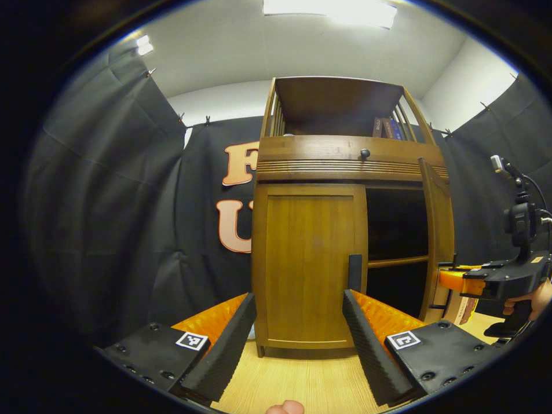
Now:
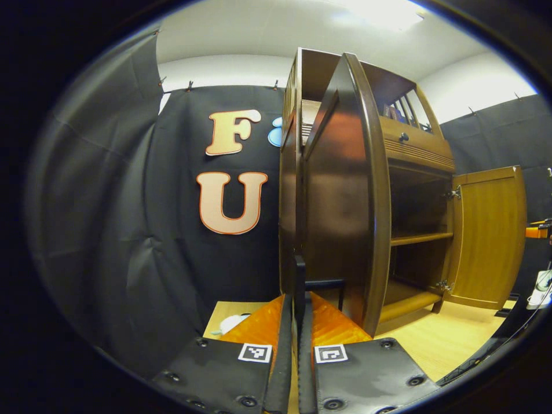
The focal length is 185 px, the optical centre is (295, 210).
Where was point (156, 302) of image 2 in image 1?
[176, 302]
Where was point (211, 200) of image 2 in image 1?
[227, 223]
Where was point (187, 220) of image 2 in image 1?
[210, 240]
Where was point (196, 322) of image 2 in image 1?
hidden
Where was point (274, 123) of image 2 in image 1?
hidden
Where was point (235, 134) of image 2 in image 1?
[246, 165]
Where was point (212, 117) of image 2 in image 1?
[227, 150]
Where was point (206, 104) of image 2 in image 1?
[223, 137]
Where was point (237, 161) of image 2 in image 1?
[248, 189]
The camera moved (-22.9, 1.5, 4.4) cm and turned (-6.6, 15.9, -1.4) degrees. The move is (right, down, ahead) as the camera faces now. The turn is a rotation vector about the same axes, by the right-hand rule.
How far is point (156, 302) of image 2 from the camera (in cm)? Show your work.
In image 1: (176, 302)
Lens distortion: too large to triangulate
Estimated depth ≈ 54.0 cm
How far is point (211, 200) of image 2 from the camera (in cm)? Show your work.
In image 1: (227, 223)
Lens distortion: too large to triangulate
Estimated depth ≈ 75.4 cm
